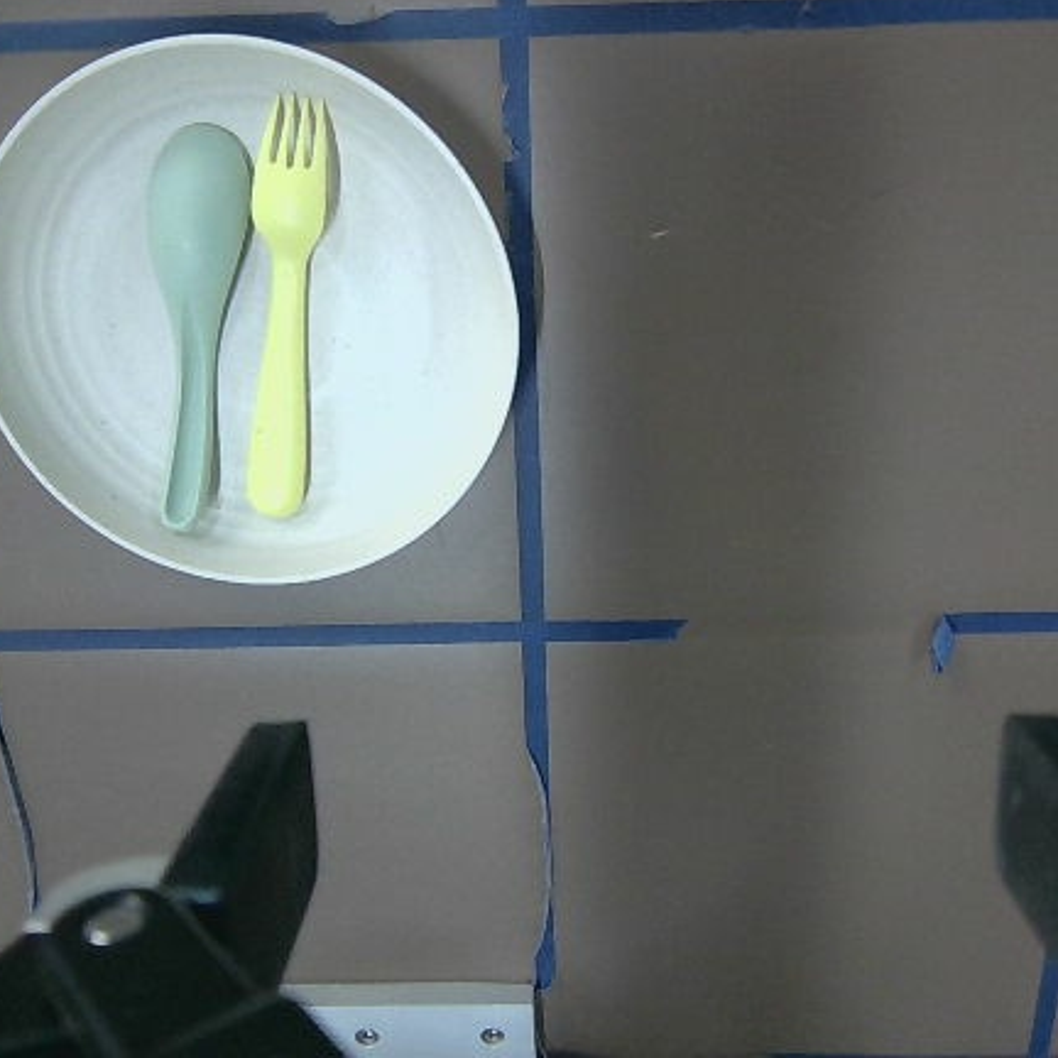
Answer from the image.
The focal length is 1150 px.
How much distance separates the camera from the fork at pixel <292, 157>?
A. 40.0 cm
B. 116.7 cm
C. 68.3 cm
A

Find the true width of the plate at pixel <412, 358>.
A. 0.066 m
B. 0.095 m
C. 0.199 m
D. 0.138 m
C

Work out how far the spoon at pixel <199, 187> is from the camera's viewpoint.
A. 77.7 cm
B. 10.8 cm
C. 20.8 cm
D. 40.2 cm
D

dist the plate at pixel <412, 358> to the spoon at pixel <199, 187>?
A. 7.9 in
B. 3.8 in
B

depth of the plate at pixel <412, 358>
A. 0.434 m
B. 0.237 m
A

